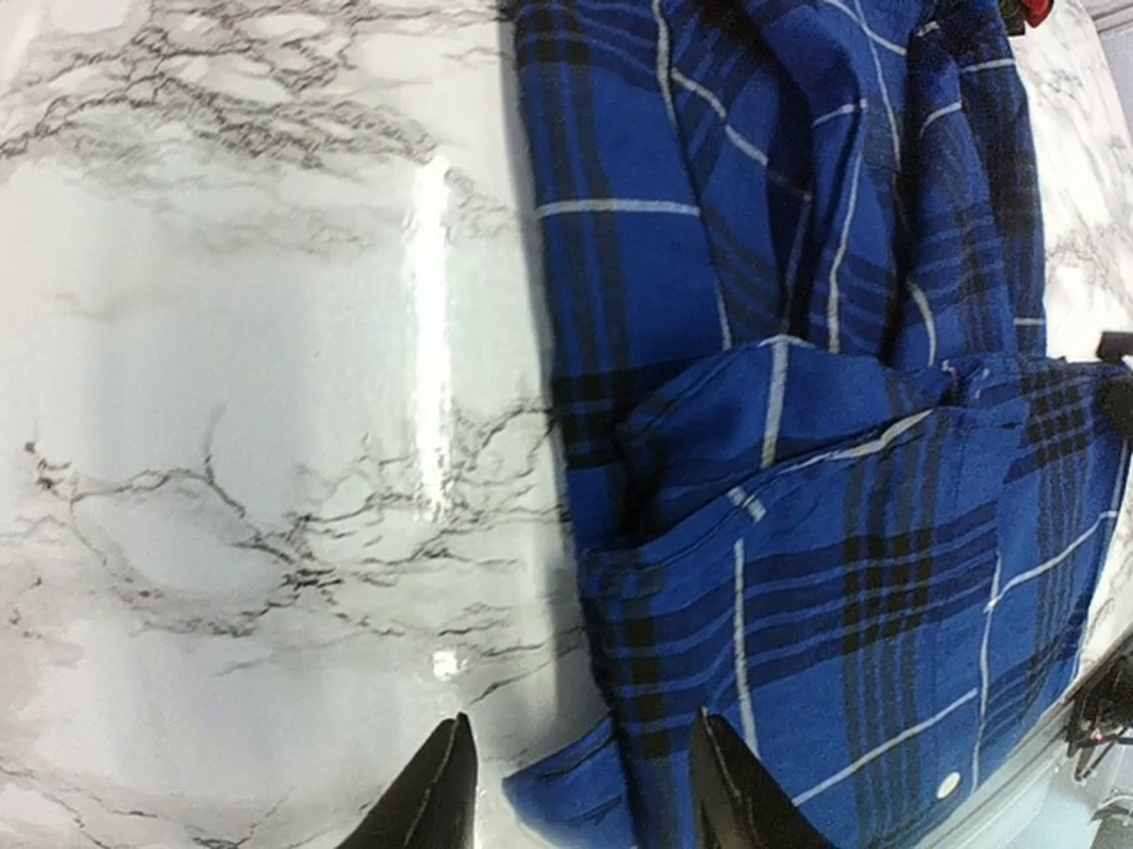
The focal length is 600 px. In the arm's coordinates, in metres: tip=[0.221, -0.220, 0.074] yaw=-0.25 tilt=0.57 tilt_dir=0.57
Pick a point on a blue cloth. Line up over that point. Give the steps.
Blue cloth: at (843, 487)
Where the gripper would land: (483, 626)
Offset right in the picture ≈ 0.095 m
Offset up in the picture ≈ 0.036 m
Picture right, in the arm's axes = (cos(yaw), sin(yaw)) = (cos(-0.25), sin(-0.25)) = (0.969, -0.247)
Picture up, in the arm's axes = (-sin(yaw), cos(yaw)) = (0.247, 0.969)
Move = offset right × picture right + offset up × picture up = 0.095 × (0.969, -0.247) + 0.036 × (0.247, 0.969) = (0.101, 0.011) m
Target = tip + move = (0.221, -0.220) + (0.101, 0.011) = (0.322, -0.209) m
Distance to move = √(0.101² + 0.011²) = 0.102 m
Lined up already (within 0.02 m)? 0.102 ≥ 0.02, so no
